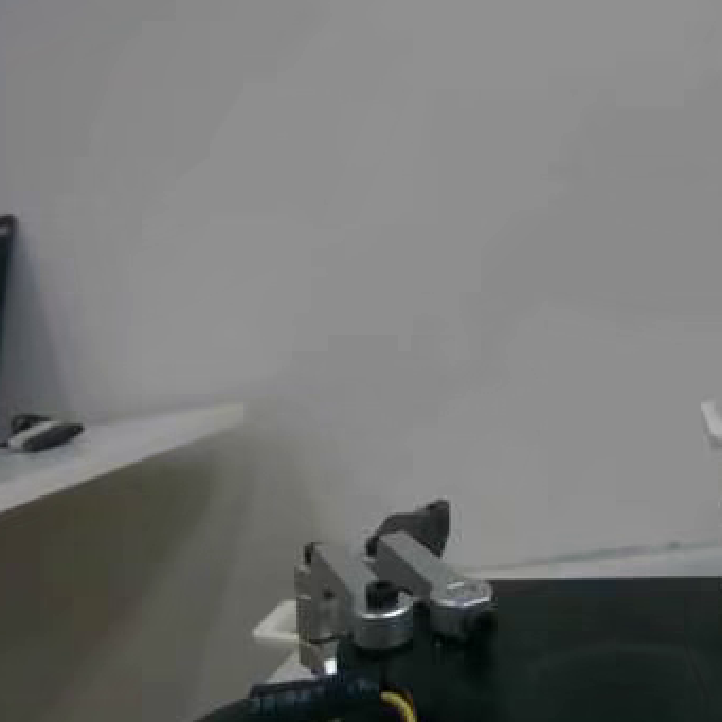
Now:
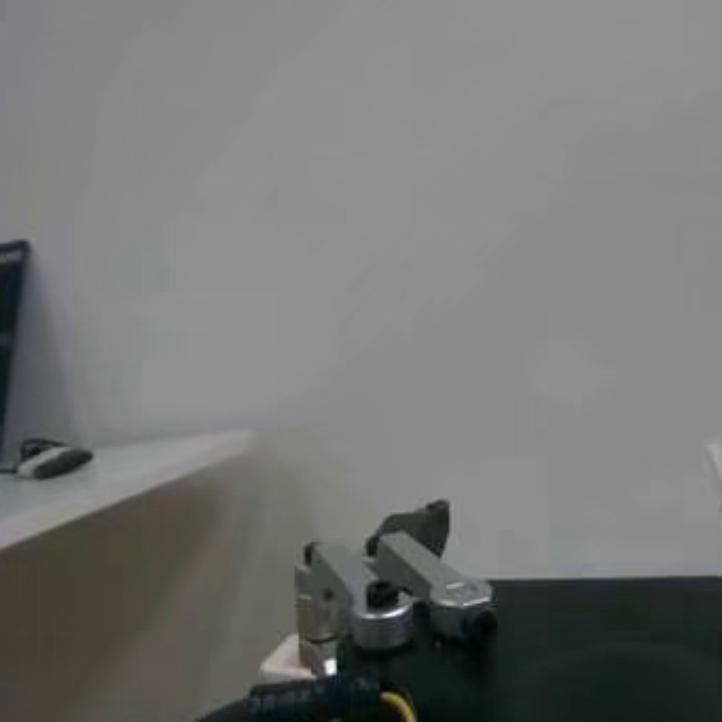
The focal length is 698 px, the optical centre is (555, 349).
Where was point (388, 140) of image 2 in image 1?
[378, 108]
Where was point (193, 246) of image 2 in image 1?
[182, 218]
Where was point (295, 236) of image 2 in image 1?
[285, 207]
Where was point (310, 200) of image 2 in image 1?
[299, 170]
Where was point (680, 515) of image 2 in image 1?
[675, 484]
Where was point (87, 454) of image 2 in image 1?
[78, 427]
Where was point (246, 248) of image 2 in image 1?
[236, 220]
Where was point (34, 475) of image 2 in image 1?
[25, 448]
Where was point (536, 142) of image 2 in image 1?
[528, 109]
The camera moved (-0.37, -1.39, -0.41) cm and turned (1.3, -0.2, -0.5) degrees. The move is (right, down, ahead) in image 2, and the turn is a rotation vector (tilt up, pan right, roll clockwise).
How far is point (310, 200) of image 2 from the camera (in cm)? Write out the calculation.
Match in image 1: (299, 170)
Lens distortion: small
Corrected for the turn = (299, 170) rotated by (-1.3, 0.2, 0.5) degrees = (305, 185)
Parallax in y = 185 − 200 = -15 px
Pixels from centre = 185 − 349 = -164 px
Depth = (focal length × move down − pixels from centre × move ahead) / parallax = (698 × (-1.39) − (-164) × (-0.41)) / (-15) = (-970.22 − 67.24) / (-15) = -1037.46 / (-15) = 69.2 cm
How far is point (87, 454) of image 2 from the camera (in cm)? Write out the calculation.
Match in image 1: (78, 427)
Lens distortion: small
Corrected for the turn = (78, 427) rotated by (-1.3, 0.2, 0.5) degrees = (80, 439)
Parallax in y = 439 − 454 = -15 px
Pixels from centre = 439 − 349 = 90 px
Depth = (focal length × move down − pixels from centre × move ahead) / parallax = (698 × (-1.39) − 90 × (-0.41)) / (-15) = (-970.22 − (-36.9)) / (-15) = -933.32 / (-15) = 62.2 cm
